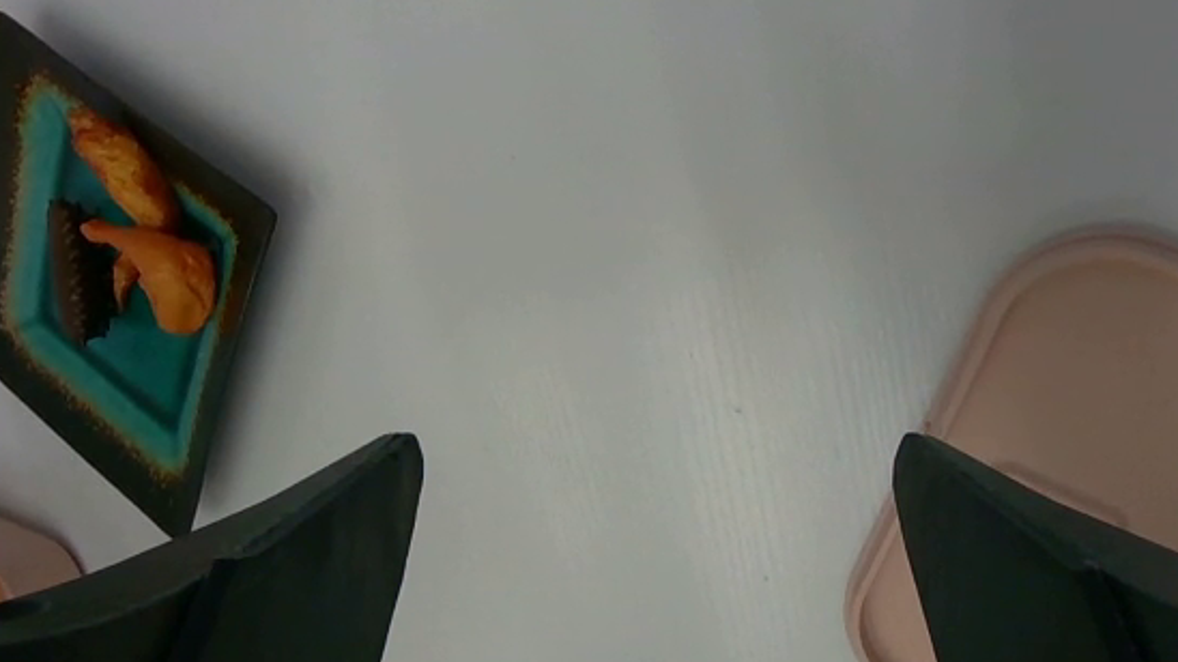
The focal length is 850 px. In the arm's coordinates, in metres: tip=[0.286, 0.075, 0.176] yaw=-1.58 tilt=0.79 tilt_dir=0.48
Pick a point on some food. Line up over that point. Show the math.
Food: pixel (80, 267)
Where the gripper would land: (860, 315)
Offset right in the image ≈ -0.385 m
Offset up in the image ≈ 0.006 m
Image right, in the arm's axes = (cos(yaw), sin(yaw)) = (cos(-1.58), sin(-1.58)) = (-0.009, -1.000)
Image up, in the arm's axes = (-sin(yaw), cos(yaw)) = (1.000, -0.009)
Move = offset right × image right + offset up × image up = -0.385 × (-0.009, -1.000) + 0.006 × (1.000, -0.009) = (0.009, 0.385) m
New position = tip + move = (0.286, 0.075) + (0.009, 0.385) = (0.295, 0.460) m
Distance to move = √(0.009² + 0.385²) = 0.385 m
Lined up before moving (within 0.02 m)? 0.385 ≥ 0.02, so no
